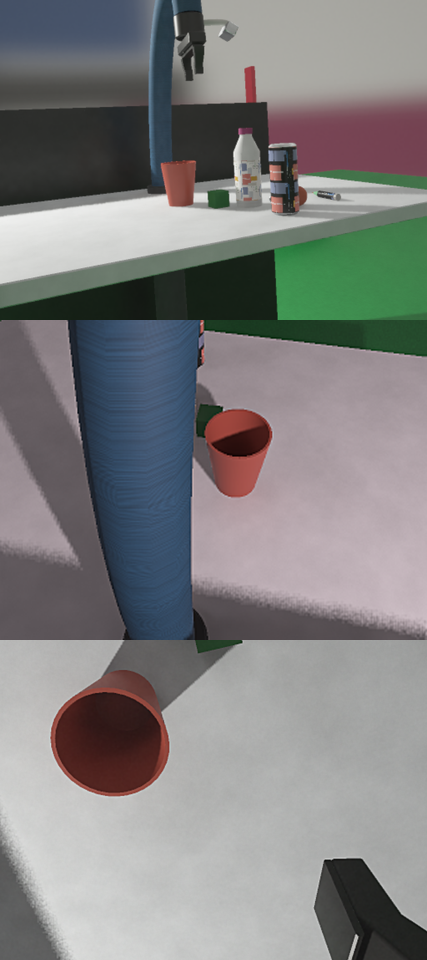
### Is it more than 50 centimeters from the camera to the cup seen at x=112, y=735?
Nope.

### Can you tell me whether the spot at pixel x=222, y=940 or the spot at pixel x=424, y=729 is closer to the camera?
spot at pixel x=424, y=729

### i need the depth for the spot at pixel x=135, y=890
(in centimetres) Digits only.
48.6

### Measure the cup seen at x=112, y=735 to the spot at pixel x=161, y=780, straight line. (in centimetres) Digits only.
7.1

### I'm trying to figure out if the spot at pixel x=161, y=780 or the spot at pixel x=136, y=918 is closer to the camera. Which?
spot at pixel x=161, y=780

